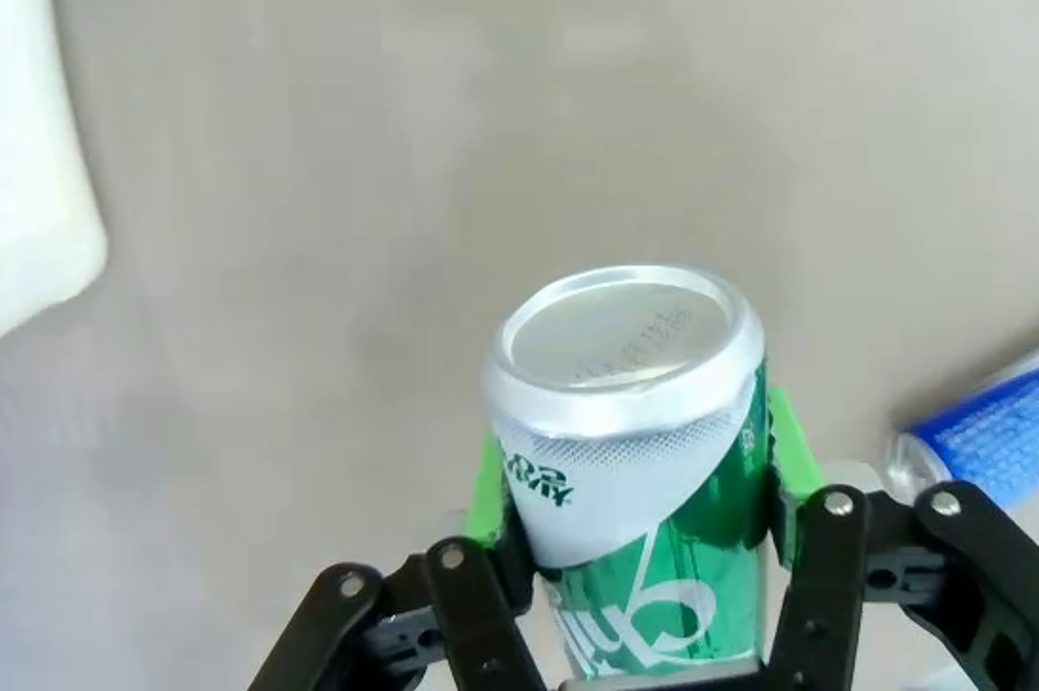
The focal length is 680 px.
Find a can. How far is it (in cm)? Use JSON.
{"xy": [625, 376], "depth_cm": 10.6}
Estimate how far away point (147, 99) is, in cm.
18.0
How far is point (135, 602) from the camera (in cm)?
23.0
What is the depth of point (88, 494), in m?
0.213
